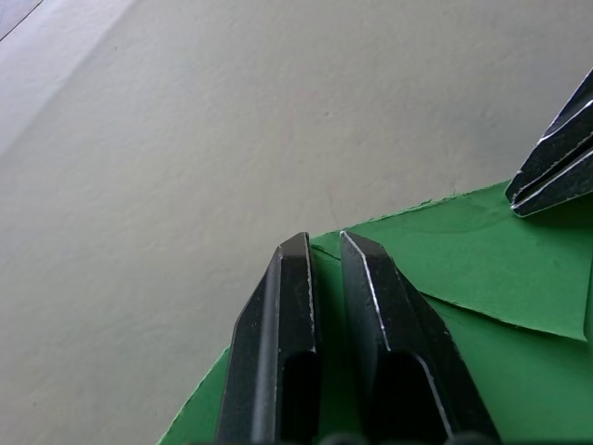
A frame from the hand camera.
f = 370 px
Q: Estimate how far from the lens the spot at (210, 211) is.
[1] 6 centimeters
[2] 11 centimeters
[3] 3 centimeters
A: [2] 11 centimeters
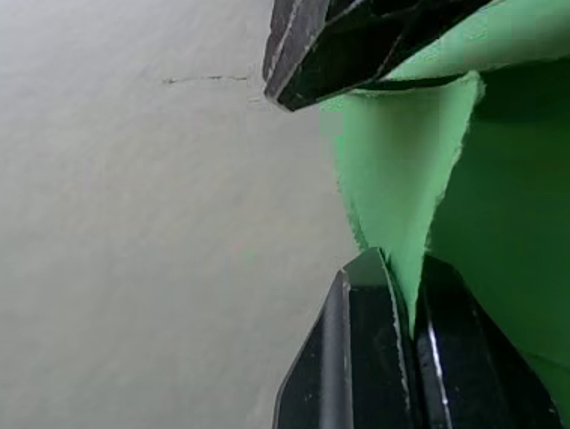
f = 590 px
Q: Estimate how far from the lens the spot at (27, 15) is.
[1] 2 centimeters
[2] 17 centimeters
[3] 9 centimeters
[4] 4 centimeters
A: [2] 17 centimeters
